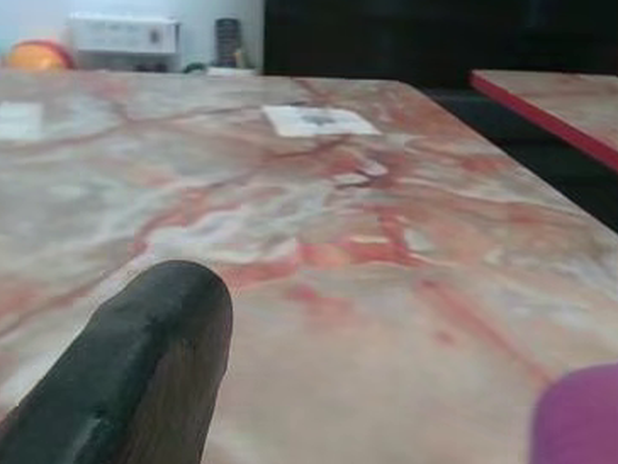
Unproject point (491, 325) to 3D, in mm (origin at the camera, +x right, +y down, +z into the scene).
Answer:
(96, 49, 346)

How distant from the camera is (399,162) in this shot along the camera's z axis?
22.69 inches

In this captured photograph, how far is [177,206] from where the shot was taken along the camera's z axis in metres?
0.467

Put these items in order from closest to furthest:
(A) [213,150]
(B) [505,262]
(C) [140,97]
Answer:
(B) [505,262]
(A) [213,150]
(C) [140,97]

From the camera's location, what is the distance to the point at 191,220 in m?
0.448

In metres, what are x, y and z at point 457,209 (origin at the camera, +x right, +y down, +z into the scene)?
(0.109, -0.016, 0.488)

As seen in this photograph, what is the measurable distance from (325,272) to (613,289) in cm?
17.3

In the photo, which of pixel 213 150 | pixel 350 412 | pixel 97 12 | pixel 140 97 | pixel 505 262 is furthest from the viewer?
pixel 97 12

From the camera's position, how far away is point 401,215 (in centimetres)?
47.2

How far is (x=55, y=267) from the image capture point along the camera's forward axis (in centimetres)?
38.4

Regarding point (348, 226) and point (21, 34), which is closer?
point (348, 226)

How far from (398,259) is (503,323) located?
0.086 metres

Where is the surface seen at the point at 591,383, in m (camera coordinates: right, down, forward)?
(0.075, 0.040, 0.171)

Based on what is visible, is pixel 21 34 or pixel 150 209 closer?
pixel 150 209

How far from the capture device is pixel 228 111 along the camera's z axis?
2.258 ft

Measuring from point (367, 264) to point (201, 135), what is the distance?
26.8 centimetres

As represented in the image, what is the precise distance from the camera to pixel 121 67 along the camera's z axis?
1212mm

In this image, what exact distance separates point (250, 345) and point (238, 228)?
130 mm

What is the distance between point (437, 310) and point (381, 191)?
0.175m

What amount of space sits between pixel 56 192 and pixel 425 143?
0.320 m

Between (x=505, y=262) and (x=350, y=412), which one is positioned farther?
(x=505, y=262)

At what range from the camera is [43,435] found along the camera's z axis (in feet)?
0.214

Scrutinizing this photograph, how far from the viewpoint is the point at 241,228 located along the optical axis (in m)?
0.438
